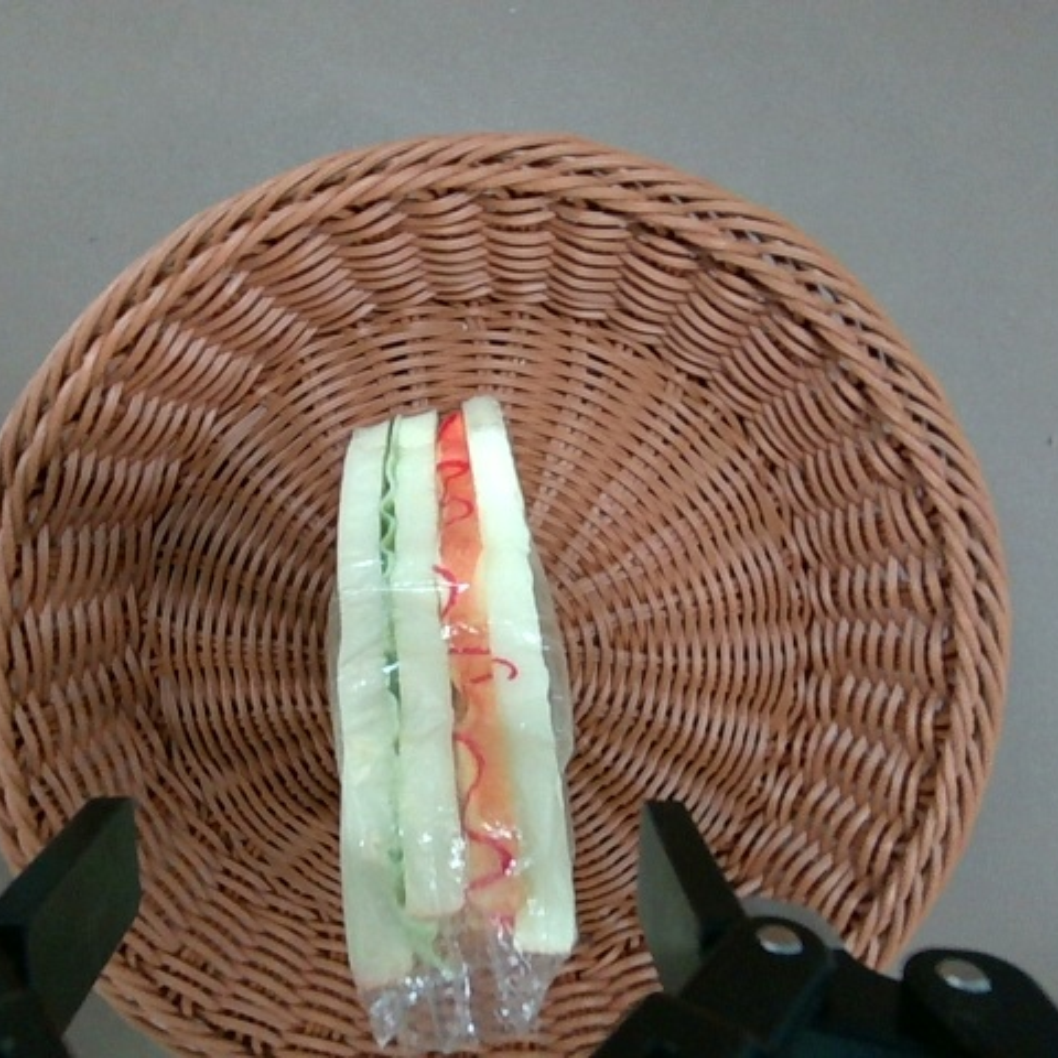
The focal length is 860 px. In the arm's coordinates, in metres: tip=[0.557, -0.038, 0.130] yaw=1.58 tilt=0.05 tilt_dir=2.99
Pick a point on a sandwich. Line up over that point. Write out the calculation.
Sandwich: pixel (448, 728)
Spot straight below the gripper: (400, 771)
Error right in the picture ≈ 0.011 m
Error up in the picture ≈ 0.007 m
Picture right, in the arm's axes = (cos(yaw), sin(yaw)) = (cos(1.58), sin(1.58)) = (-0.009, 1.000)
Picture up, in the arm's axes = (-sin(yaw), cos(yaw)) = (-1.000, -0.009)
Move = error right × picture right + error up × picture up = 0.011 × (-0.009, 1.000) + 0.007 × (-1.000, -0.009) = (-0.007, 0.011) m
Target = tip + move = (0.557, -0.038) + (-0.007, 0.011) = (0.550, -0.027) m
Distance to move = √((-0.007)² + 0.011²) = 0.013 m
Lined up to begin with (within 0.02 m)? 0.013 < 0.02, so yes
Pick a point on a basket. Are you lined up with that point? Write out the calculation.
Basket: pixel (805, 574)
Spot straight below the gripper: (400, 771)
Error right in the picture ≈ 0.127 m
Error up in the picture ≈ 0.027 m
Picture right, in the arm's axes = (cos(yaw), sin(yaw)) = (cos(1.58), sin(1.58)) = (-0.009, 1.000)
Picture up, in the arm's axes = (-sin(yaw), cos(yaw)) = (-1.000, -0.009)
Move = error right × picture right + error up × picture up = 0.127 × (-0.009, 1.000) + 0.027 × (-1.000, -0.009) = (-0.028, 0.127) m
Target = tip + move = (0.557, -0.038) + (-0.028, 0.127) = (0.529, 0.089) m
Distance to move = √((-0.028)² + 0.127²) = 0.130 m
Lined up (within 0.02 m)? 0.130 ≥ 0.02, so no
